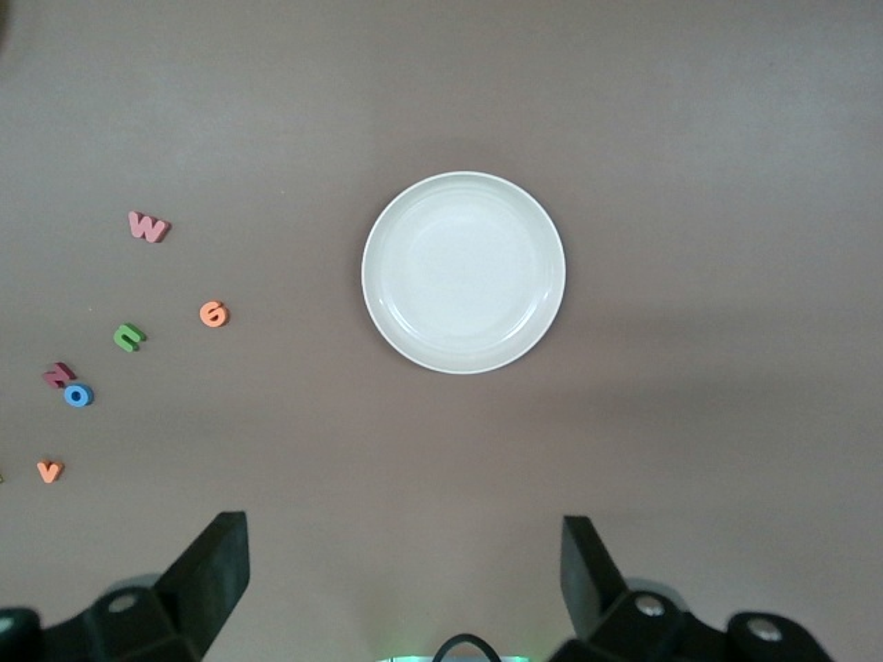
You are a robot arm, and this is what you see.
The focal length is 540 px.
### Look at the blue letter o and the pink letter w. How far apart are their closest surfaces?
roughly 17.5 centimeters

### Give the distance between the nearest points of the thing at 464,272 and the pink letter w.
roughly 19.5 centimeters

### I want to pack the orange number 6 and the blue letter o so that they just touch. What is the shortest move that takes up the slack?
roughly 15.1 centimeters

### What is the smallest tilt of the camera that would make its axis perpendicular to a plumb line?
roughly 77°

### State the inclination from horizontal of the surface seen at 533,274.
roughly 22°

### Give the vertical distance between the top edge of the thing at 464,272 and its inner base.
roughly 1.8 centimeters

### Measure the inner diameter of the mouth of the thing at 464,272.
roughly 18.6 centimeters

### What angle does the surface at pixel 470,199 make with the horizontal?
roughly 20°

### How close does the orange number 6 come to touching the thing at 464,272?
roughly 14.7 centimeters

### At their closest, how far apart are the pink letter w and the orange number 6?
roughly 7.5 centimeters

